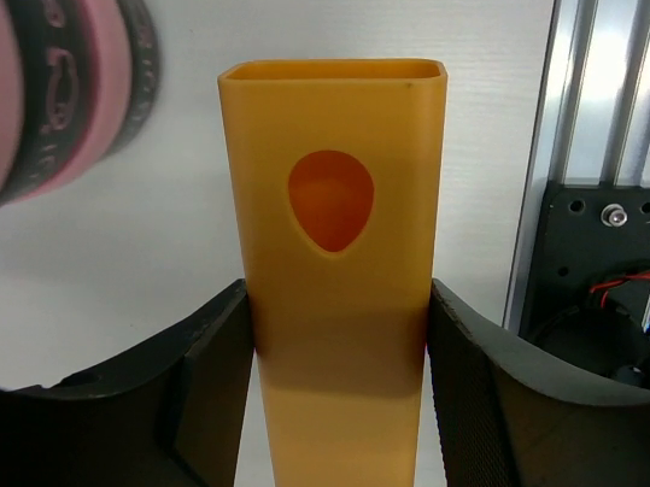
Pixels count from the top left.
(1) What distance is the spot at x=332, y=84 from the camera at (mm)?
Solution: 100 mm
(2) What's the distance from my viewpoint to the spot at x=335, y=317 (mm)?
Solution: 125 mm
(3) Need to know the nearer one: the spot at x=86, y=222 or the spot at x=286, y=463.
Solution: the spot at x=286, y=463
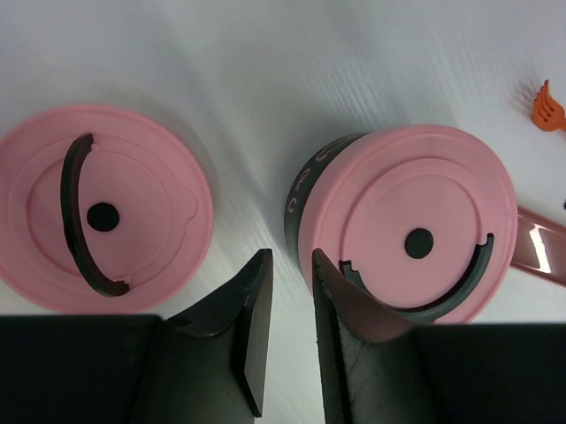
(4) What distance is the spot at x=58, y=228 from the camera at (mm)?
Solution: 187 mm
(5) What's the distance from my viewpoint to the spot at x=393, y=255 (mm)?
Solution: 178 mm
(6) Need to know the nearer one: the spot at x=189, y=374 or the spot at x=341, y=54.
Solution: the spot at x=189, y=374
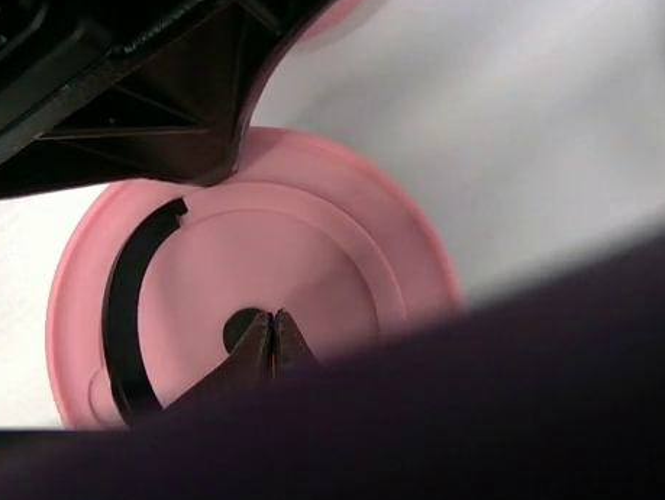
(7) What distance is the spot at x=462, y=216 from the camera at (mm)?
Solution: 237 mm
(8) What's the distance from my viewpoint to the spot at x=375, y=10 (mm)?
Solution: 239 mm
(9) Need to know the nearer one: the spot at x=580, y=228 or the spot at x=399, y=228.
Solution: the spot at x=399, y=228
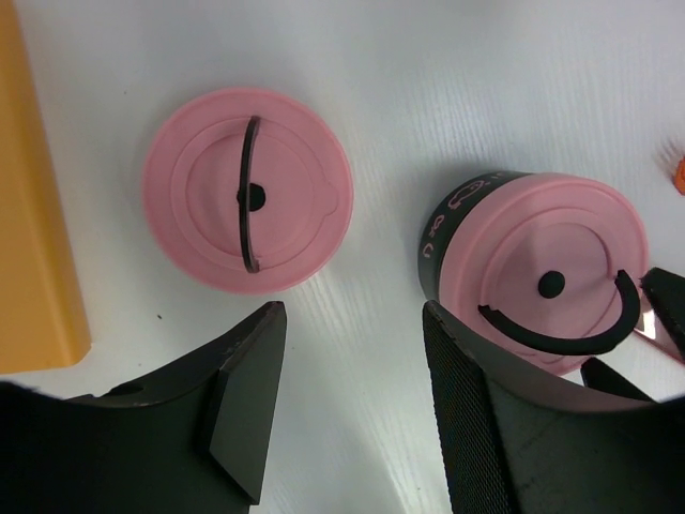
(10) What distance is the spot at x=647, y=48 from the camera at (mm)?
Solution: 282 mm
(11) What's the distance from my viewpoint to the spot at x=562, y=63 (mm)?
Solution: 275 mm
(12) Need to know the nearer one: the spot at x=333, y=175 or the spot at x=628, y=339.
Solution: the spot at x=333, y=175
